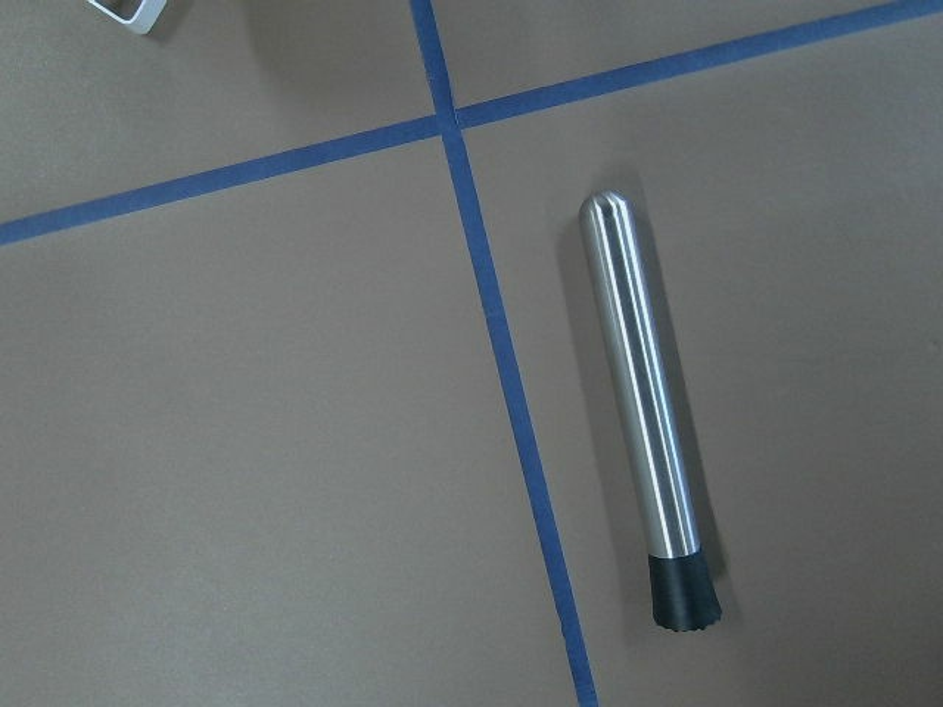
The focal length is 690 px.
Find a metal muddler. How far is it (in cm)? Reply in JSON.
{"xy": [685, 604], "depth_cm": 32.1}
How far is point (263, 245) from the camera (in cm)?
32.9
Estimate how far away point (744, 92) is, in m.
0.323
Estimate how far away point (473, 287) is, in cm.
33.2
